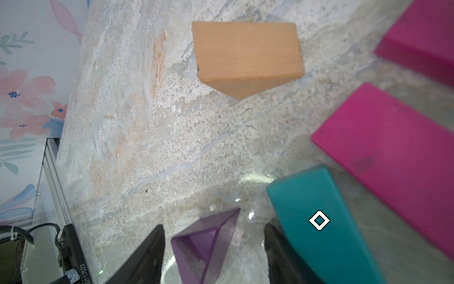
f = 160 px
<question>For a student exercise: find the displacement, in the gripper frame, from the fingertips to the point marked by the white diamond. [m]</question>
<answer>0.045 meters to the right, 0.027 meters up, 0.013 meters back.</answer>
